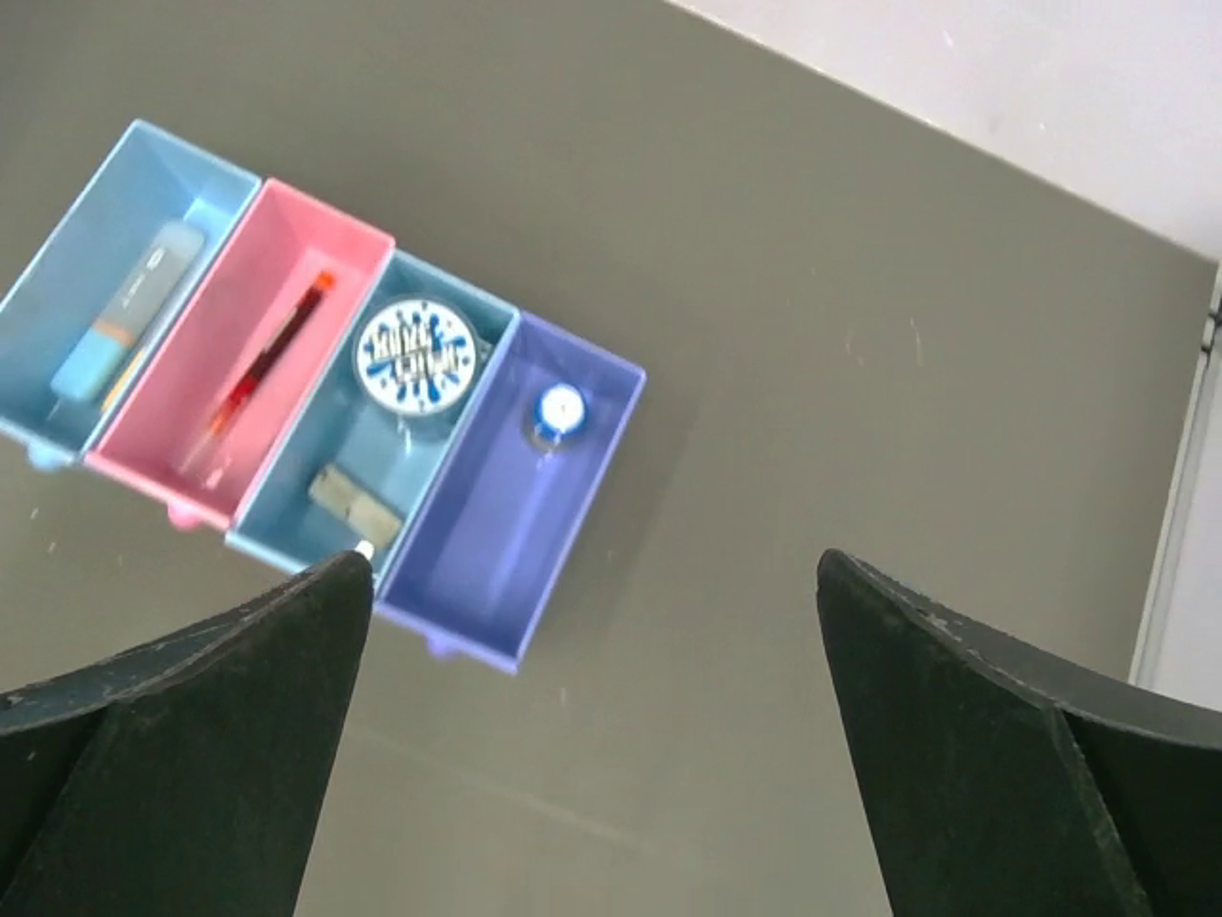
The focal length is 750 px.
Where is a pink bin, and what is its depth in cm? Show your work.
Location: (291, 237)
Edge pixels: (152, 498), (339, 213)
Apparent size = √((339 − 152)² + (498 − 213)²) = 341 px
True size ≈ 17.6 cm
Distance = focal length × true size ÷ apparent size = 750 × 17.6 ÷ 341 = 38.7 cm
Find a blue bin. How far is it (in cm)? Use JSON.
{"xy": [155, 182], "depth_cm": 40.5}
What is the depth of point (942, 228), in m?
0.525
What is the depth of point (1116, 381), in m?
0.526
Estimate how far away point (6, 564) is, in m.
0.399
